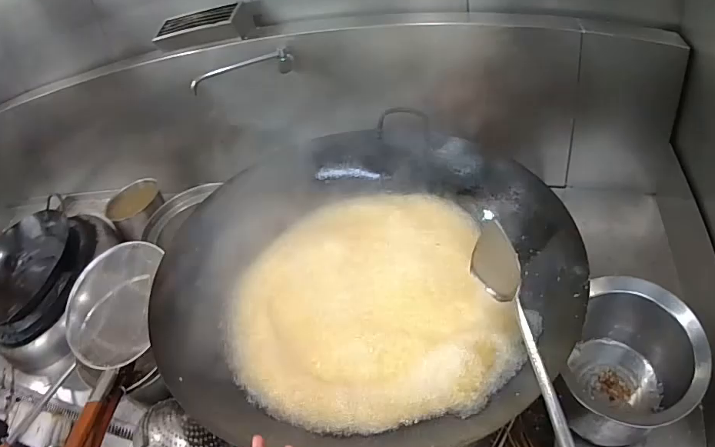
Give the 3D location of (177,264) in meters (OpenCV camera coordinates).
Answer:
(-0.302, 0.061, 0.759)

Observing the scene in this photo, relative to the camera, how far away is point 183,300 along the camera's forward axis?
71.0 centimetres

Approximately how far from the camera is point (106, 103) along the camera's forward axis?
1.459m

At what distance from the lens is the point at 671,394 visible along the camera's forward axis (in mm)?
700

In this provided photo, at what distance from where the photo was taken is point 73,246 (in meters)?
1.194

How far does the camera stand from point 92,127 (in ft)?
5.072

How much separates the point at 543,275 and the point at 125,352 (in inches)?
31.11

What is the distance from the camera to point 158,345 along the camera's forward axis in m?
0.664

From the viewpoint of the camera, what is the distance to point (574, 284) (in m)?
0.660

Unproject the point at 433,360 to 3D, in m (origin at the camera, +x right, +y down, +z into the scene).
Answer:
(0.117, 0.209, 0.704)

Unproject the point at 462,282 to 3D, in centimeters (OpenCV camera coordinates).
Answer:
(18.4, 10.1, 81.3)

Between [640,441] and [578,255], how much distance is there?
1.203ft

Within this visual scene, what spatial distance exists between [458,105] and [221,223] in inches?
19.13

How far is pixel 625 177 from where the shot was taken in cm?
110.9

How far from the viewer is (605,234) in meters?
1.070
